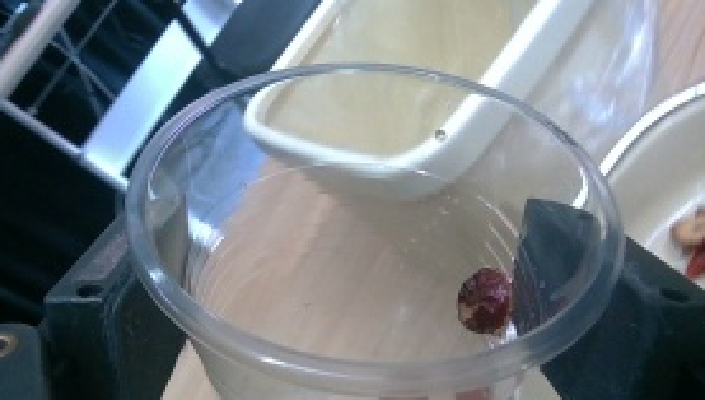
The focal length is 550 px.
**I need to know which is nearer the camera, point <660, 184> or point <482, 187>.
Options: point <482, 187> | point <660, 184>**
point <482, 187>

**At what distance from the camera does point <232, 118> appear?
Options: 0.107 meters | 0.219 meters**
0.107 meters

**I want to know how far point <133, 388> is from the camera.
Options: 0.074 meters | 0.051 meters**
0.074 meters

